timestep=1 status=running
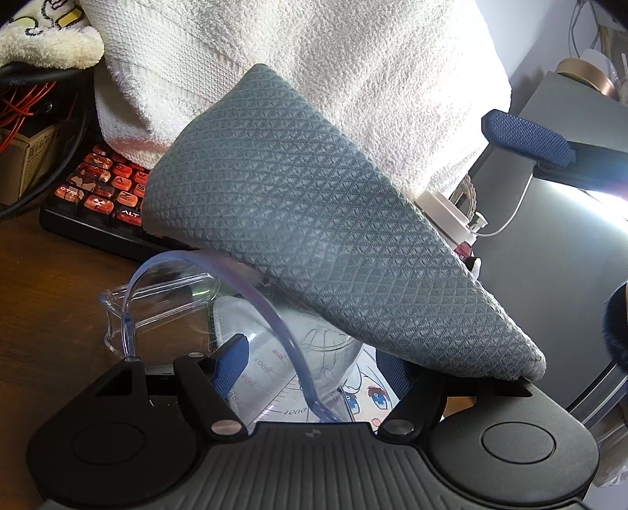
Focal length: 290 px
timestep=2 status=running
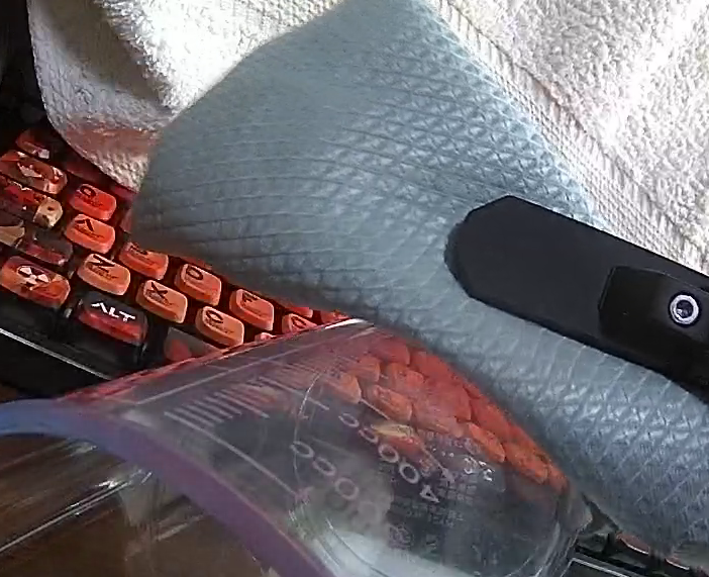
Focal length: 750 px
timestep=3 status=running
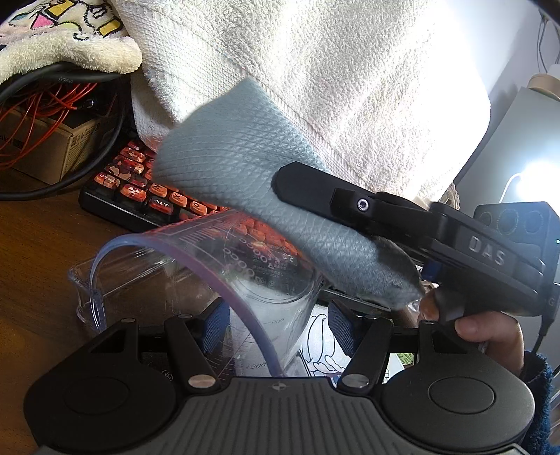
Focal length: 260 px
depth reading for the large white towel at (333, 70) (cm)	24.7
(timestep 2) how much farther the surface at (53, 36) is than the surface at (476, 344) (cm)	8.5
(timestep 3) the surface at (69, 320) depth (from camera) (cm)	10.0
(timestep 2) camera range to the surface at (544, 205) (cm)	13.3
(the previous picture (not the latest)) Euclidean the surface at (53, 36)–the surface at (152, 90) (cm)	3.8
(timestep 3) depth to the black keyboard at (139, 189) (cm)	17.3
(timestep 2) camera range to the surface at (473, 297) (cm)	12.5
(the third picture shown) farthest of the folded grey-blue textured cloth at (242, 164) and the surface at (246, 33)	surface at (246, 33)
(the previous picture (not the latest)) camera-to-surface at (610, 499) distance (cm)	11.9
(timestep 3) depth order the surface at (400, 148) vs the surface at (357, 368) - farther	surface at (400, 148)
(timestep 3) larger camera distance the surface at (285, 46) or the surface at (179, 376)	surface at (285, 46)
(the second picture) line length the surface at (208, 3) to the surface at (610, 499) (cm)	17.9
